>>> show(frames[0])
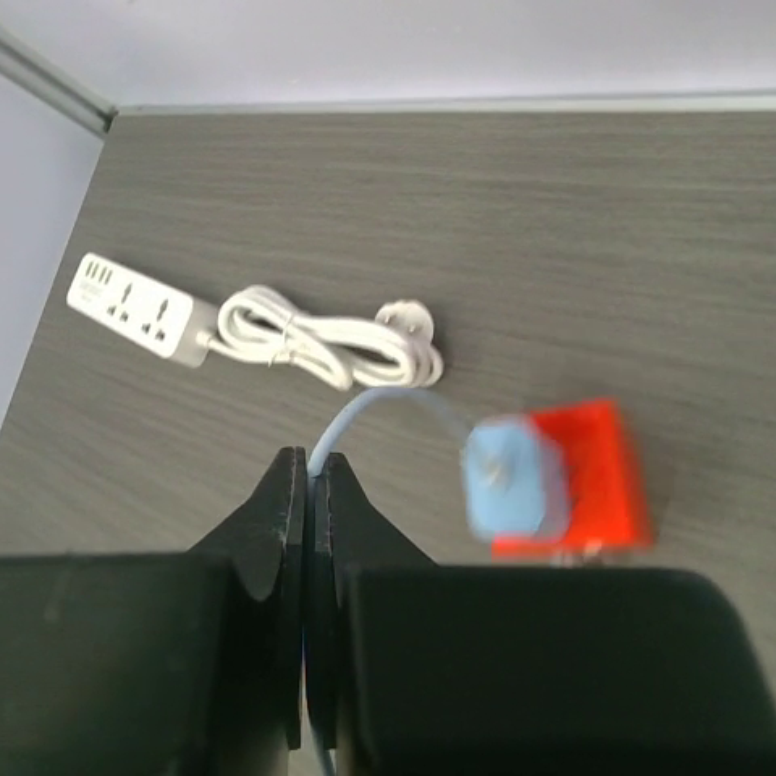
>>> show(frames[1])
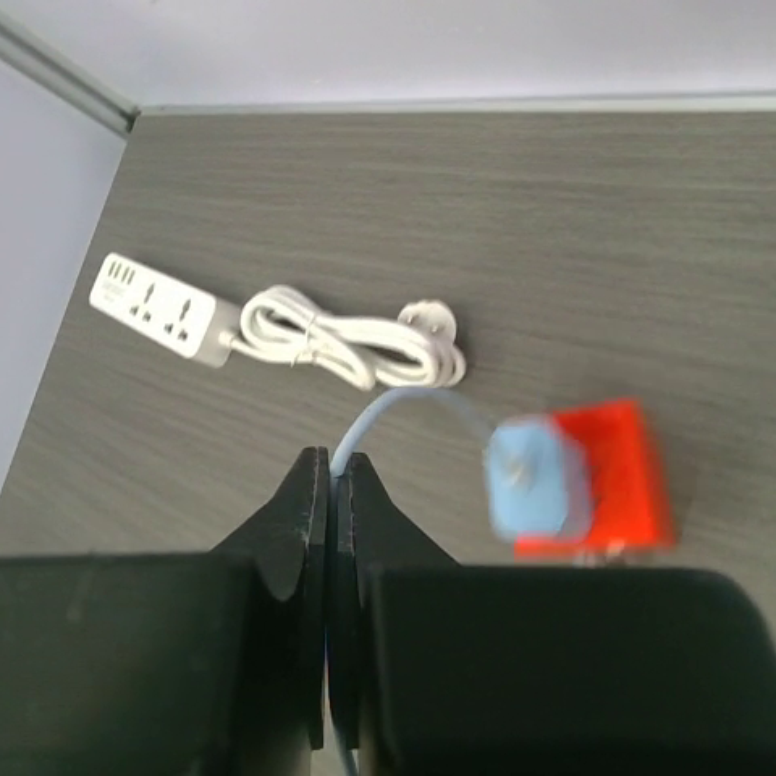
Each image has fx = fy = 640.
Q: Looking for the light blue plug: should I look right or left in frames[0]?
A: Right
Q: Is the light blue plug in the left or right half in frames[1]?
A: Right
